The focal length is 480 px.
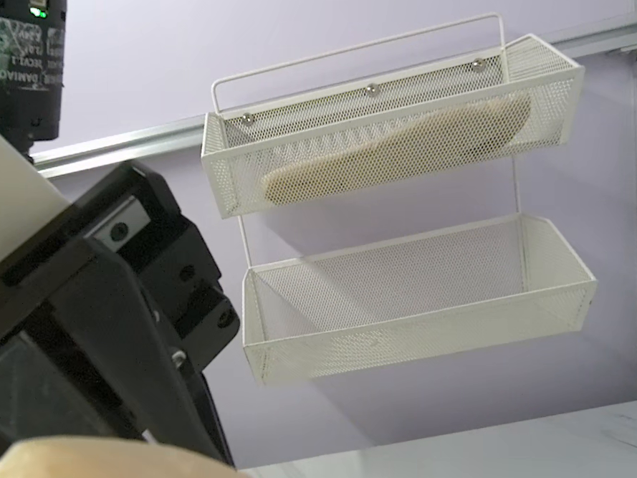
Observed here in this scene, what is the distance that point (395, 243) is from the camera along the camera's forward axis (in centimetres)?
57.9

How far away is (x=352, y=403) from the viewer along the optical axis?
0.632 meters

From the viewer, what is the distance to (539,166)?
596 mm

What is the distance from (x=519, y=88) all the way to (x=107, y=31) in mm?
437

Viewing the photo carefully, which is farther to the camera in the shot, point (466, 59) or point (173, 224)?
point (466, 59)

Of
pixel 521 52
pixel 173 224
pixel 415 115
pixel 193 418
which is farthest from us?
pixel 521 52

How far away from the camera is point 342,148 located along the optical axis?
443 millimetres

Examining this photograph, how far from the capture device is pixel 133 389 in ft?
0.352

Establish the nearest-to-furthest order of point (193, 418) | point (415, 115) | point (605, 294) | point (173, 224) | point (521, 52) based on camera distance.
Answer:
point (193, 418) < point (173, 224) < point (415, 115) < point (521, 52) < point (605, 294)

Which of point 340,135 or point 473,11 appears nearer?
point 340,135

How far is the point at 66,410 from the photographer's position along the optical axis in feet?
0.337

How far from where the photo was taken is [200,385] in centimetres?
15.0

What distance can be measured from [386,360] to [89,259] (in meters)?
0.395

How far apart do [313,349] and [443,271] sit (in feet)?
0.664

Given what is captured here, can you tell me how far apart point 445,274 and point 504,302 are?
5.45 inches

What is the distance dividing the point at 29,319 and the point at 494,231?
1.776ft

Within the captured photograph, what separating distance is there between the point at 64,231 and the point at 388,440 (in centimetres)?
59.2

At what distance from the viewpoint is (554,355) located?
0.631 metres

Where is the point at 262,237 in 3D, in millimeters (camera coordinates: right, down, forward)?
(-71, 1, 584)

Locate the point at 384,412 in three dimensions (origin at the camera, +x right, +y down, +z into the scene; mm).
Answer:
(84, 217, 635)

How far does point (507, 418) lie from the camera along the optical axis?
2.097 feet

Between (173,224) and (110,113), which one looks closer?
(173,224)

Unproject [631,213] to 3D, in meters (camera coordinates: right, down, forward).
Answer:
(0.363, -0.024, 0.610)
